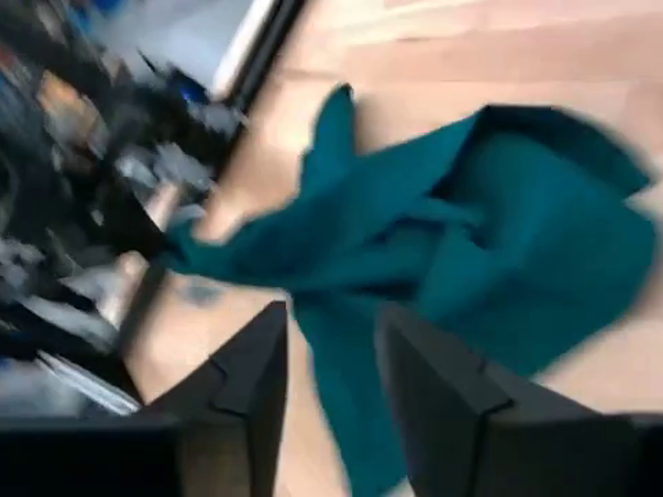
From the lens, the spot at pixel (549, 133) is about 12.2 inches away.
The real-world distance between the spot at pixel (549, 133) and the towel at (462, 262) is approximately 4.1 inches.
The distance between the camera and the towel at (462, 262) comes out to 12.6 inches.
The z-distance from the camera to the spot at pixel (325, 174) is 16.9 inches.
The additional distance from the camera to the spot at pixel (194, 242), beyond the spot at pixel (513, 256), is 3.4 inches.
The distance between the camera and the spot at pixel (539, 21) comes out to 14.4 inches.
